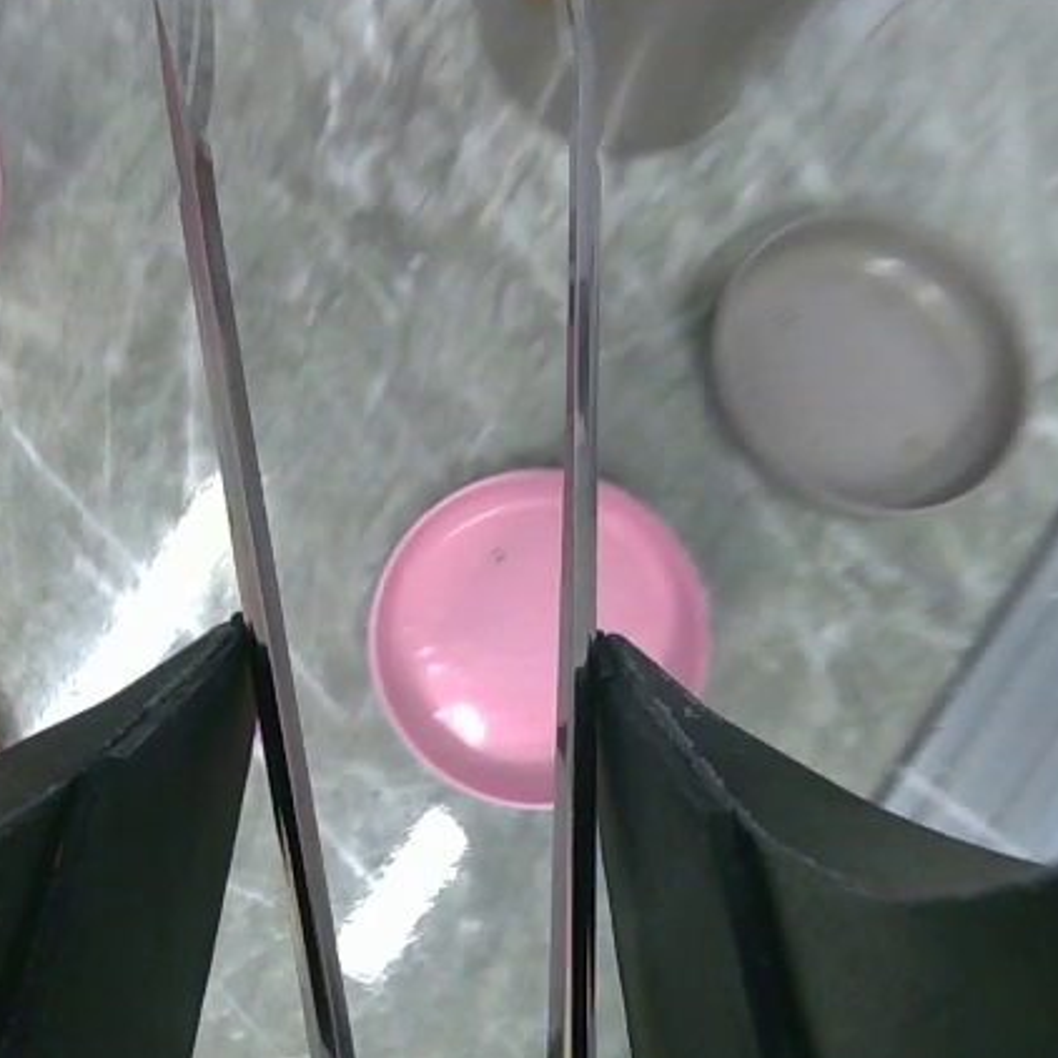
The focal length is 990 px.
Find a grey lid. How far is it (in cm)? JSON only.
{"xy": [868, 352], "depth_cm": 36.5}
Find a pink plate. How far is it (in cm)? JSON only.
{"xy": [467, 600], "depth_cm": 34.8}
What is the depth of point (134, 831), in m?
0.10
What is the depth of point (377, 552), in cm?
35.2
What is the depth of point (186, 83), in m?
0.34
